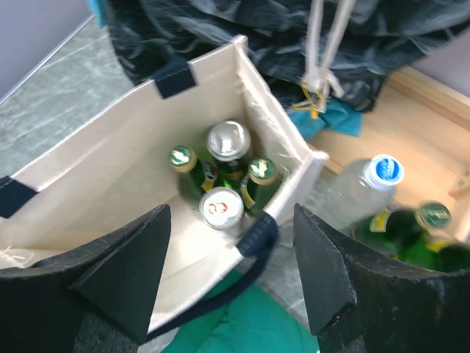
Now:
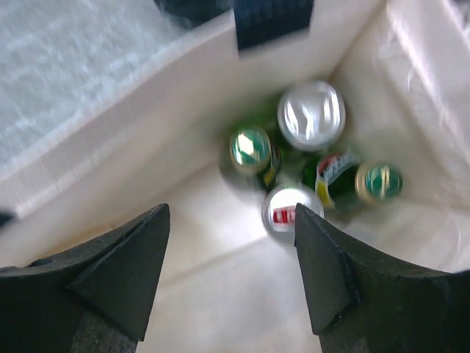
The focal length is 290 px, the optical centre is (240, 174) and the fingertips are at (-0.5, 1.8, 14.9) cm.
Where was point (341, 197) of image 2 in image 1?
[256, 195]
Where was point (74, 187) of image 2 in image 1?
[73, 173]
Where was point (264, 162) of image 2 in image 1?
[190, 163]
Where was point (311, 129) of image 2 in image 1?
[226, 146]
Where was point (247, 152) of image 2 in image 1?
[180, 159]
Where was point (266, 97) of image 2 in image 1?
[199, 133]
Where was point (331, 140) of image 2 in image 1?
[240, 152]
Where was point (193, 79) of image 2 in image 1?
[138, 111]
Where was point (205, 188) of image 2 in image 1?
[175, 215]
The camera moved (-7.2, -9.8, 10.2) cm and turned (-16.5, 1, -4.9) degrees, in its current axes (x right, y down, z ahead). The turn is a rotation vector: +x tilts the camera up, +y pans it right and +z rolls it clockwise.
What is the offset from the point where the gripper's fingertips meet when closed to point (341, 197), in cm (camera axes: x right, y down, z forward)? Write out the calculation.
Same point in image 1: (256, 195)
Lens distortion: small
Without the rotation = (256, 195) rotated by (16.5, -1, 4.9) degrees = (253, 112)
Disparity in x = 253 - 341 = -88 px
Pixels from centre = 253 - 240 = 13 px
Depth = (focal length · move right - pixels from centre · move ahead) / disparity = (290 · (-7.2) - 13 · 10.2) / (-88) = (-2088 - 132.6) / (-88) = -2220.6 / (-88) = 25.2 cm
Right of the camera = (x - centre x) · depth / focal length = (341 - 240) · 25.2 / 290 = 8.8 cm
Down from the camera = (y - centre y) · depth / focal length = (197 - 174) · 25.2 / 290 = 2.0 cm
From the fingertips = (right, down, depth) - fingertips = (8.8, 2.0, 25.2) - (-0.5, 1.8, 14.9) = (9.3, 0.2, 10.3) cm
Between the fingers? no
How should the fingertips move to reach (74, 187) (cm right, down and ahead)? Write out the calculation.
Same point in image 1: (73, 173)
Lens distortion: small
Without the rotation = (73, 173) rotated by (16.5, -1, 4.9) degrees = (62, 71)
Disparity in y = 71 - 187 = -116 px
Pixels from centre = 71 - 174 = -103 px
Depth = (focal length · move down - pixels from centre · move ahead) / disparity = (290 · (-9.8) - (-103) · 10.2) / (-116) = (-2842 - (-1050.6)) / (-116) = -1791.4 / (-116) = 15.4 cm
Right of the camera = (x - centre x) · depth / focal length = (74 - 240) · 15.4 / 290 = -8.8 cm
Down from the camera = (y - centre y) · depth / focal length = (187 - 174) · 15.4 / 290 = 0.7 cm
From the fingertips = (right, down, depth) - fingertips = (-8.8, 0.7, 15.4) - (-0.5, 1.8, 14.9) = (-8.3, -1.1, 0.5) cm
Between the fingers? no
